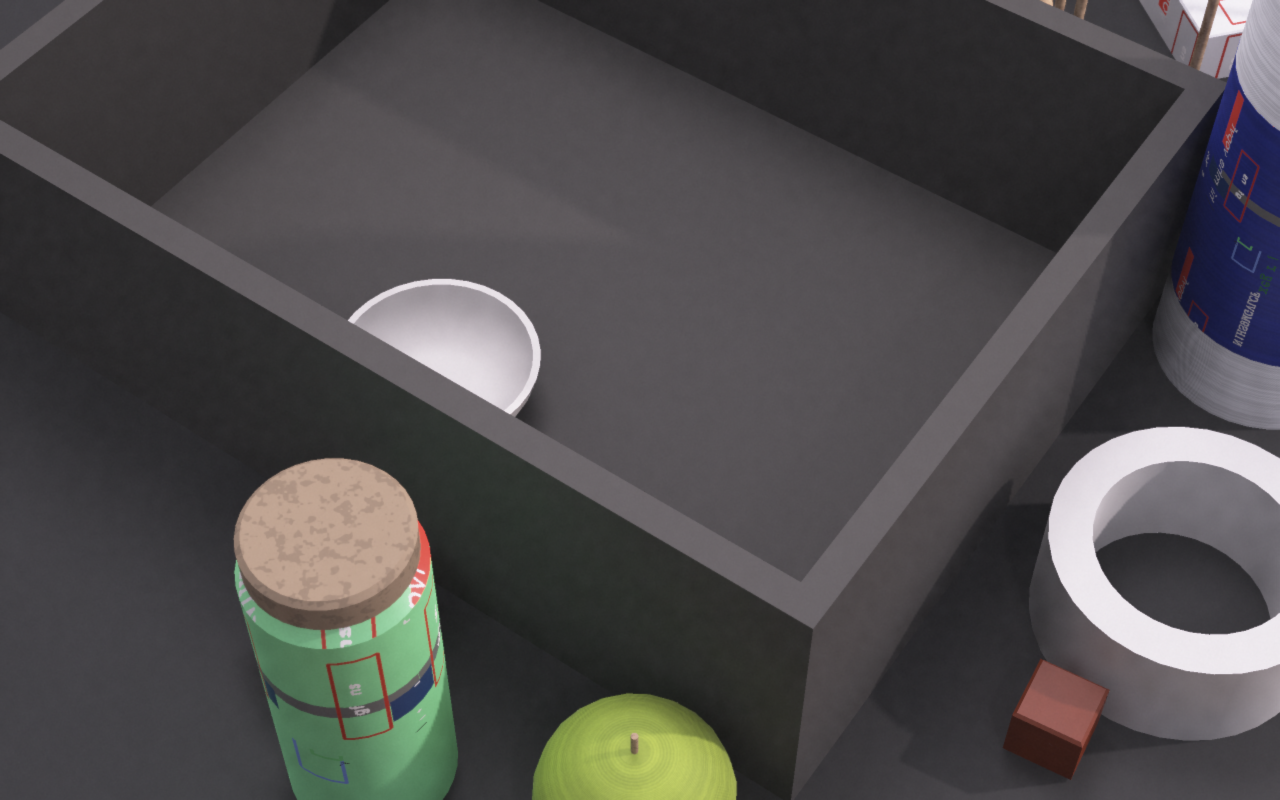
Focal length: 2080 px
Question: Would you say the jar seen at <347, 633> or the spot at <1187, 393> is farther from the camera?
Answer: the spot at <1187, 393>

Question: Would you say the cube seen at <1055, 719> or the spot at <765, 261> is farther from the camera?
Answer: the spot at <765, 261>

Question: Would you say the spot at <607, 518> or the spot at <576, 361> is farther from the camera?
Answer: the spot at <576, 361>

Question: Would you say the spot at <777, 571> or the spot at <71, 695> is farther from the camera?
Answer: the spot at <71, 695>

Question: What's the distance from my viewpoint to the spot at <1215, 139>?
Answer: ~785 mm

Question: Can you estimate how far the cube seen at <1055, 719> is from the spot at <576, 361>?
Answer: ~253 mm

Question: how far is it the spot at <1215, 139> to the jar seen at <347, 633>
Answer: ~381 mm

